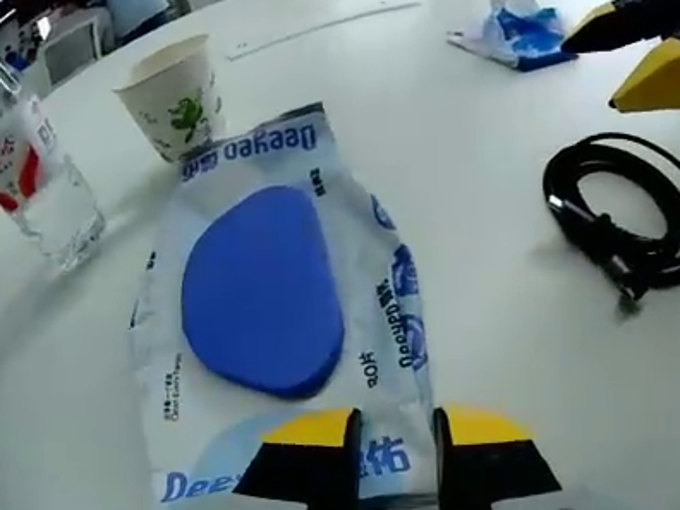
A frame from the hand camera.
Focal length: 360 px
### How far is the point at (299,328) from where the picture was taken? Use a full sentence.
In camera coordinates, the point at (299,328) has a depth of 14.3 centimeters.

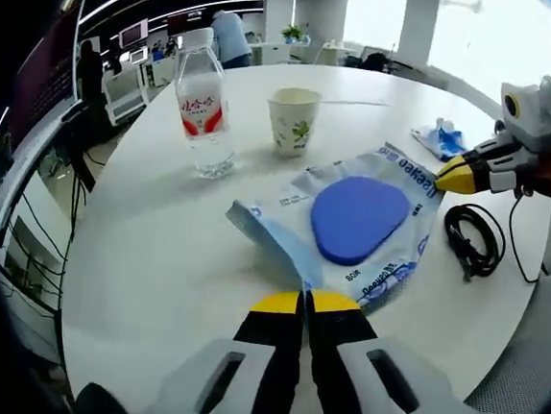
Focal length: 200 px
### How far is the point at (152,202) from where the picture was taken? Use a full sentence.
In camera coordinates, the point at (152,202) has a depth of 22.5 centimeters.

